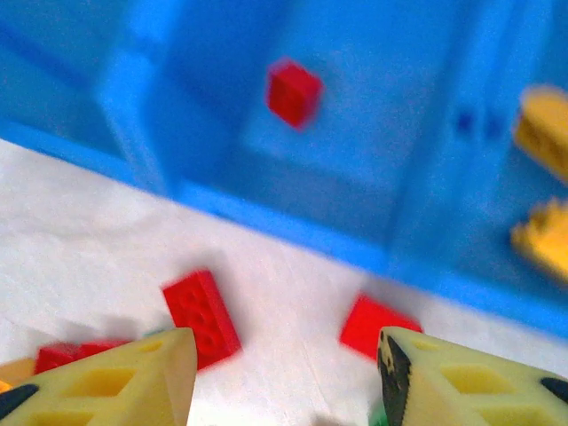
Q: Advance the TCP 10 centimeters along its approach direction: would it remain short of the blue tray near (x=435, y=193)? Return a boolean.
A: False
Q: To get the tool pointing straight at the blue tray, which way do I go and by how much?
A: Right: 5.6 centimeters, up: 2.2 centimeters.
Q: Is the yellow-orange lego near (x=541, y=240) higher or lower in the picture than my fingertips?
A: Higher.
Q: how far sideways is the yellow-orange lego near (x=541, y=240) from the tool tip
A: Right: 13.6 centimeters.
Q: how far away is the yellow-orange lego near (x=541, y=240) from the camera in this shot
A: 18.2 centimeters.
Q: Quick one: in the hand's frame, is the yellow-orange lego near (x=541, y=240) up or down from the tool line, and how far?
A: Down: 2.0 centimeters.
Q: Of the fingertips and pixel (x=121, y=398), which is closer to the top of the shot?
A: The fingertips.
